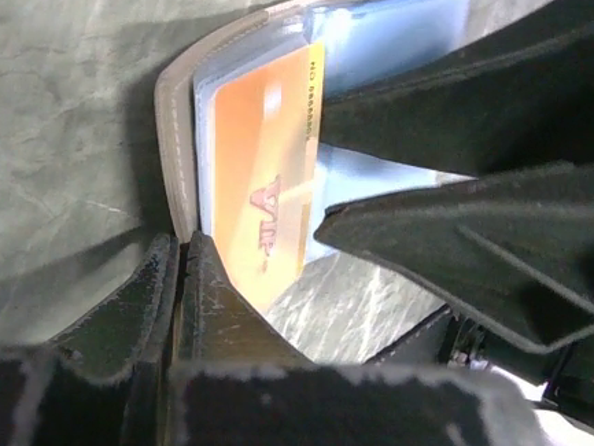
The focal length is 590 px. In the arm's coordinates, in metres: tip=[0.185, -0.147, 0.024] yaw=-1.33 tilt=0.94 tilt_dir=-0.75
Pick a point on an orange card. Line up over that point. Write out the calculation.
Orange card: at (265, 106)
Spot straight below the gripper: (143, 222)
Error right in the image ~ 0.029 m
Error up in the image ~ 0.029 m
Image right, in the arm's axes = (cos(yaw), sin(yaw)) = (cos(-1.33), sin(-1.33)) = (0.238, -0.971)
Image up, in the arm's axes = (-sin(yaw), cos(yaw)) = (0.971, 0.238)
Move = error right * image right + error up * image up = 0.029 * (0.238, -0.971) + 0.029 * (0.971, 0.238) = (0.035, -0.021) m
Target = tip + move = (0.185, -0.147) + (0.035, -0.021) = (0.220, -0.168) m
Length of the move = sqrt(0.035**2 + (-0.021)**2) = 0.041 m
Lined up to begin with (within 0.02 m)? 0.041 >= 0.02, so no
